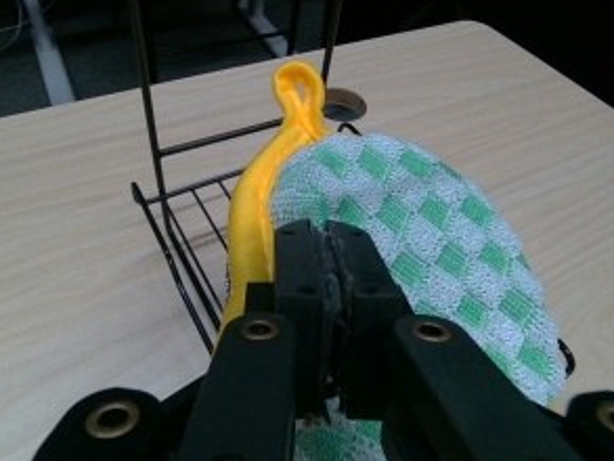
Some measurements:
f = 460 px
Input: What's the z-distance of the spot at pixel (x=101, y=208) from the camera, in cm? A rough figure will do. Answer in a sentence.
Output: I'd say 30 centimeters.
Input: the depth at the spot at pixel (x=89, y=392), in cm? A rough figure will do. Tell me briefly.
Output: Depth: 22 centimeters.
Input: What's the range from the camera to the spot at pixel (x=480, y=99), in cm? A rough figure will do. Tell me briefly.
Output: Roughly 44 centimeters.
Input: Find the depth of the spot at pixel (x=262, y=200). In cm, please. A rough figure will do. Tell me briefly.
Output: Depth: 14 centimeters.
